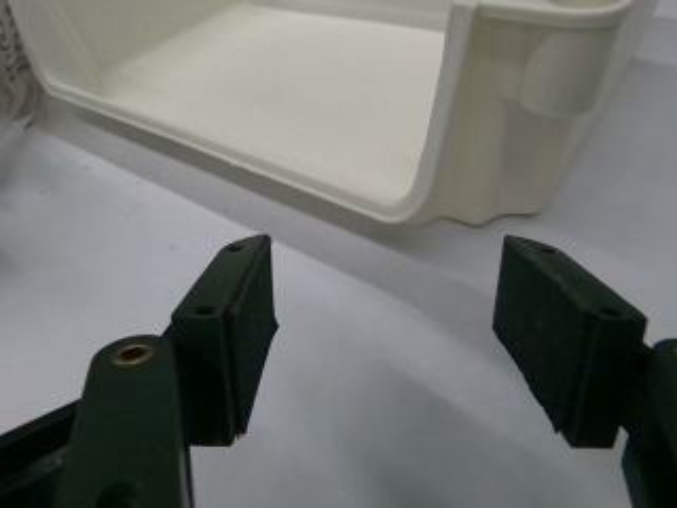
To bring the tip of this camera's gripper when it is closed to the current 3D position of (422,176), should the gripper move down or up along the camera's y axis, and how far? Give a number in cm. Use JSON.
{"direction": "up", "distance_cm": 2.8}

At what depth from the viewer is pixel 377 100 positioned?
0.232 metres

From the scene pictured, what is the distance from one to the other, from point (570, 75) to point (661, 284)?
0.078 m

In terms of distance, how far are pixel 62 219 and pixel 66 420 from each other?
0.517 feet

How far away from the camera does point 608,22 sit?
0.094 meters

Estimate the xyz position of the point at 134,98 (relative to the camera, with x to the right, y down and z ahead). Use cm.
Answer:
(-11.7, -9.0, 26.6)

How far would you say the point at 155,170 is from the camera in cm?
21.4

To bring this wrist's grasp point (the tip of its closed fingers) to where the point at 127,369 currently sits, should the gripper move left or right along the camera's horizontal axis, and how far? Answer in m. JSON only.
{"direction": "left", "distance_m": 0.040}

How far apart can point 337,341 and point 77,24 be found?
256 mm

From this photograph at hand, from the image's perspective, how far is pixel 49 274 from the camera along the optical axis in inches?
6.92

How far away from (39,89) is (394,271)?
0.787ft

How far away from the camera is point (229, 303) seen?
0.239 feet

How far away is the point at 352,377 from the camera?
0.430ft

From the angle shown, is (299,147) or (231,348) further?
(299,147)

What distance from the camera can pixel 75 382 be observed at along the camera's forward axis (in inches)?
5.57

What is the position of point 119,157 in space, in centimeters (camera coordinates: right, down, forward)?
(-10.6, -4.7, 22.5)

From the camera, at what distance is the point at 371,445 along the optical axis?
11.8 cm

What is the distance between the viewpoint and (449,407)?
122 mm

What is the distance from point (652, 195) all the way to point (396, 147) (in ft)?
0.330

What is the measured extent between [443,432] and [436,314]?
0.037 meters

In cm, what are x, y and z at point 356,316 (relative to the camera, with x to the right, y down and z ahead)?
(0.6, 2.0, 14.6)

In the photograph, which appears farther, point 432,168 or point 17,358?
point 17,358

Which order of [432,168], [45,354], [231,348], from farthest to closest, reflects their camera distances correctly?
[45,354] → [432,168] → [231,348]

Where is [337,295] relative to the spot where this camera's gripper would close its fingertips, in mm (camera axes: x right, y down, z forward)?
(-11, 7, 40)

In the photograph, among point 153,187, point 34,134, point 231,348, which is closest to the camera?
point 231,348

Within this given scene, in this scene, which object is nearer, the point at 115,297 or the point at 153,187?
the point at 115,297

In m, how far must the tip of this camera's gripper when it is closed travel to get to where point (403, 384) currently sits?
0.034
